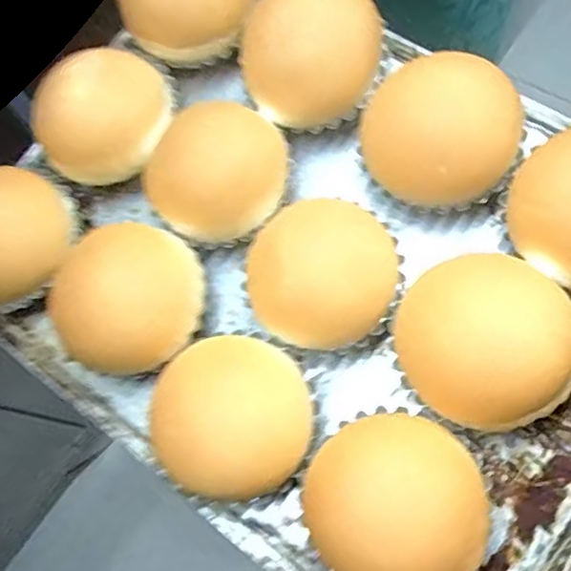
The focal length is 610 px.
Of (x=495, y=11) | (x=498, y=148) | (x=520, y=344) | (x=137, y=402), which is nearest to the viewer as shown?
(x=520, y=344)

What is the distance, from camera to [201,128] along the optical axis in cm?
36.3

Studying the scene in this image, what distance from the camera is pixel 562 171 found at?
0.322 m

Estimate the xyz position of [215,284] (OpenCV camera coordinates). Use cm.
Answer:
(-4.8, -0.1, 41.6)

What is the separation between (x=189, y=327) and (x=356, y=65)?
0.193 metres

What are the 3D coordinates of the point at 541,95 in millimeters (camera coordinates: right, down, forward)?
(582, -431, 1381)

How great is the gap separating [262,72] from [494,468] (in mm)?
273

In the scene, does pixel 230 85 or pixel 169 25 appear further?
pixel 230 85

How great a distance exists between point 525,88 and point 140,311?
1295 millimetres

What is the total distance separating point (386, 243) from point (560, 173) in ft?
0.329

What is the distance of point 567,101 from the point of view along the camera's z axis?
137.4 cm

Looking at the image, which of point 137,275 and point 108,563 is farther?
point 108,563

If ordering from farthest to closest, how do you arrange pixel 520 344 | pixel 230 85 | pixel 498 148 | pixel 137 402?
pixel 230 85 → pixel 137 402 → pixel 498 148 → pixel 520 344

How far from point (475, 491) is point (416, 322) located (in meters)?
0.087

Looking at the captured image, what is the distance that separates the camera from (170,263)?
0.362 metres

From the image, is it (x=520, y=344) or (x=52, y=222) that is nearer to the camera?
(x=520, y=344)

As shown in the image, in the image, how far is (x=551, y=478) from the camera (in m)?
0.337

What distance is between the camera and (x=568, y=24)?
4.635 feet

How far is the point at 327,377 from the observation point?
0.389 m

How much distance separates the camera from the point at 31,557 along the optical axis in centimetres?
120.1

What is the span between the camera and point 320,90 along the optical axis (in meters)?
0.379

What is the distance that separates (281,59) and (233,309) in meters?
0.162

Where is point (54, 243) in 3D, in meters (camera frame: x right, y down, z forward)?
(-0.155, -0.028, 0.408)
